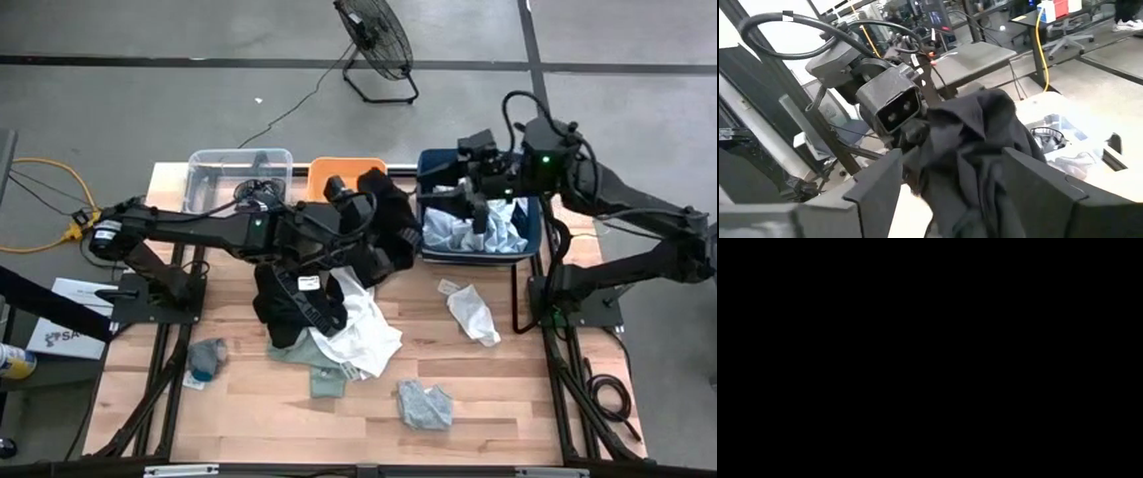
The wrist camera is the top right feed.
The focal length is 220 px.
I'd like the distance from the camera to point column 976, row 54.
Point column 976, row 54 sits about 137 cm away.
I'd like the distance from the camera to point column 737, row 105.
Point column 737, row 105 sits about 237 cm away.
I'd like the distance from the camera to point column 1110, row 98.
Point column 1110, row 98 sits about 201 cm away.
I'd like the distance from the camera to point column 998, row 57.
Point column 998, row 57 sits about 117 cm away.
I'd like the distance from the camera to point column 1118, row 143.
Point column 1118, row 143 sits about 58 cm away.
